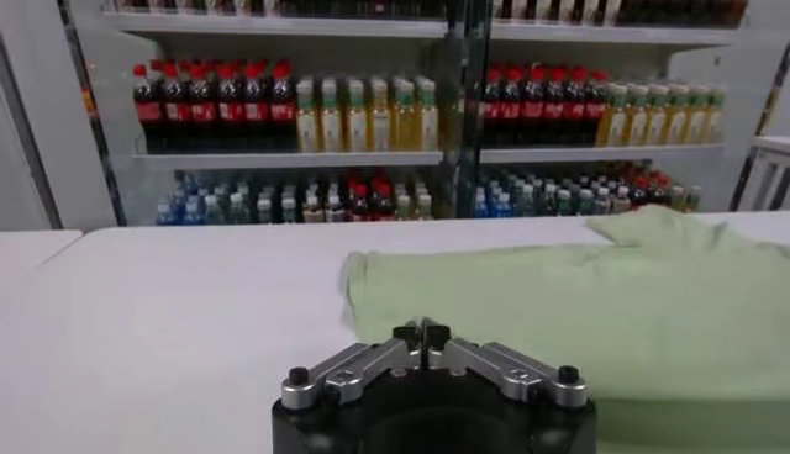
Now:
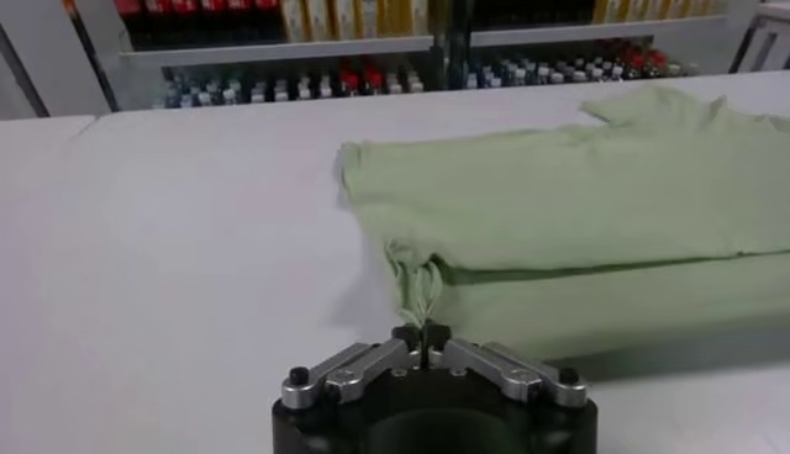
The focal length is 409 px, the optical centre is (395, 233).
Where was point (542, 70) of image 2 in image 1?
[549, 187]
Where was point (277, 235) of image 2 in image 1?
[265, 411]
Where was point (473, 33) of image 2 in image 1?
[482, 151]
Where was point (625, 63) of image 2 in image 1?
[629, 183]
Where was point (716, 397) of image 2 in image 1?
out of view
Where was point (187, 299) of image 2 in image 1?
out of view
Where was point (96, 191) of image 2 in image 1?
[52, 330]
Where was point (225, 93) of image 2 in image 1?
[232, 196]
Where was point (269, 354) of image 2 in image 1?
out of view
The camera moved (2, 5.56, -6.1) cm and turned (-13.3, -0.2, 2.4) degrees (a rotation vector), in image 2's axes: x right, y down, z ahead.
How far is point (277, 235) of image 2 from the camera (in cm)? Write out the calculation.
In image 1: (265, 411)
Lens distortion: small
Corrected for the turn = (265, 411) rotated by (13.3, 0.2, -2.4) degrees = (281, 311)
Shift in y = 311 - 235 = 76 px
Pixels from centre = 311 - 233 = 78 px
Depth = (focal length * move down - pixels from centre * move ahead) / shift = (409 * 5.56 - 78 * (-6.1)) / 76 = (2274.04 - (-475.8)) / 76 = 2749.84 / 76 = 36.2 cm
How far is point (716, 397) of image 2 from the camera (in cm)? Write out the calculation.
In image 1: out of view, so can't triangulate
Depth: about 23.2 cm
